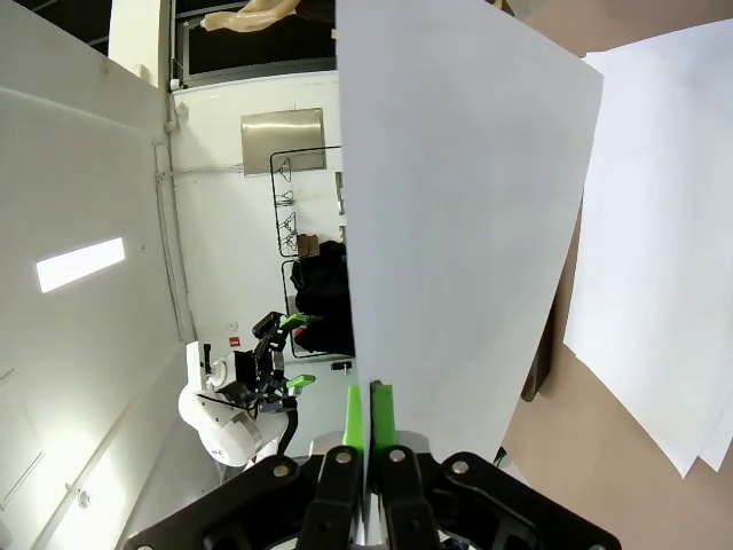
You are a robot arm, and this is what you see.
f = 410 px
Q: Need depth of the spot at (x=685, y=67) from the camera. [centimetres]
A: 19.0 cm
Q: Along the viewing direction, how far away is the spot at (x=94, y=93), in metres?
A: 2.350 m
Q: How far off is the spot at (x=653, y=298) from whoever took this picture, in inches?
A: 10.7 in
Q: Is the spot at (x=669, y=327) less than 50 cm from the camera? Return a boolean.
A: True
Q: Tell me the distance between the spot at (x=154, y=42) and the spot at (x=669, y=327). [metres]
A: 4.615 m
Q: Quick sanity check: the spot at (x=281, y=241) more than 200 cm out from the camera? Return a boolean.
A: True
